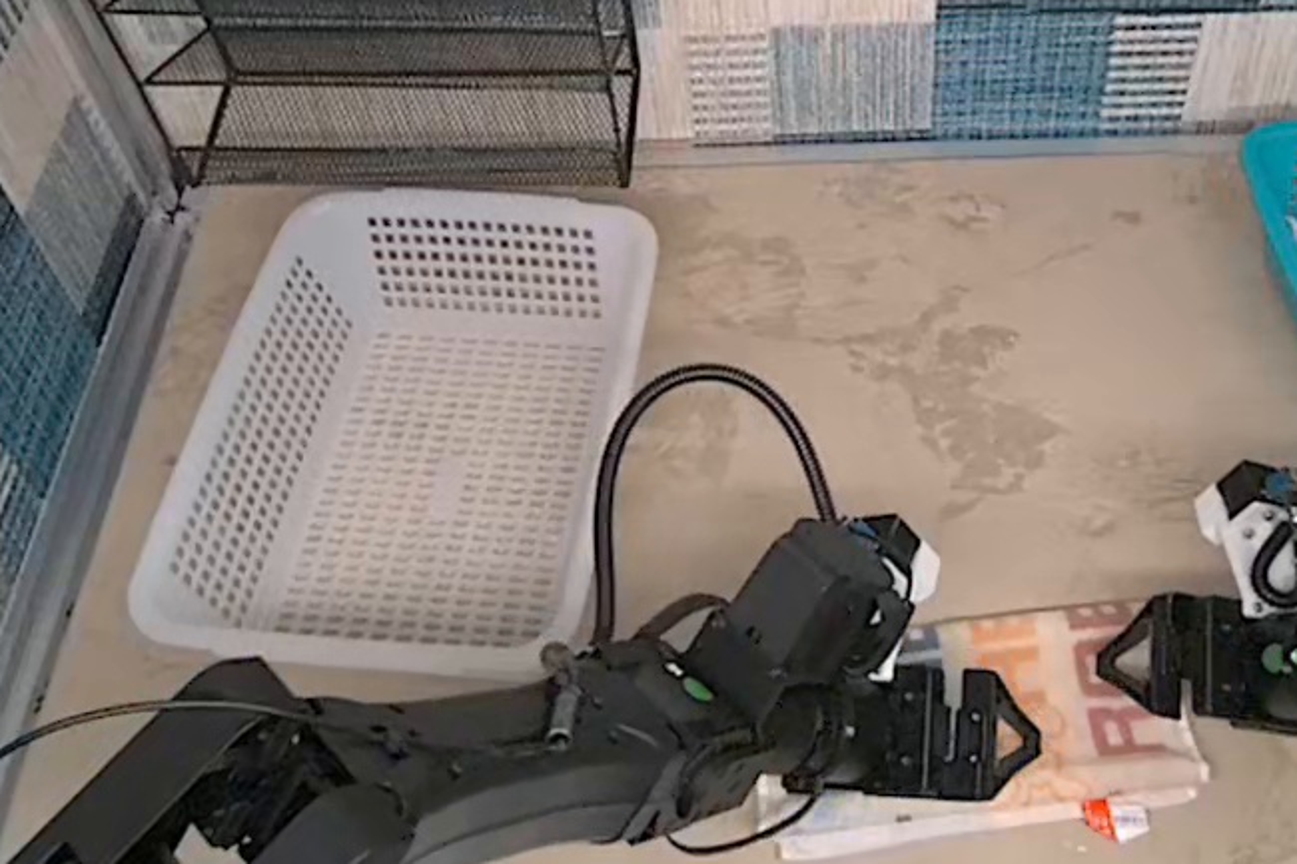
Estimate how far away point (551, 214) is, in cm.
105.4
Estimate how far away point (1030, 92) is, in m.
1.24
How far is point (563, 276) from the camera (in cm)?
108.0
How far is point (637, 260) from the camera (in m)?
1.03
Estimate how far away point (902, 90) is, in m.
1.23
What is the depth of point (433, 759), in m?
0.52
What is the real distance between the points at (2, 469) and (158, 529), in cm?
21.0
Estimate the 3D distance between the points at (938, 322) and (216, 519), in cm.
51.0
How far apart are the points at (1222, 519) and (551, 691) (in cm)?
43.7
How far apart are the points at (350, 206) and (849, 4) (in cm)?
40.1
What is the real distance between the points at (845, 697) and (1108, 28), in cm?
62.1
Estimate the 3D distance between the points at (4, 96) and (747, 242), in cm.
52.9
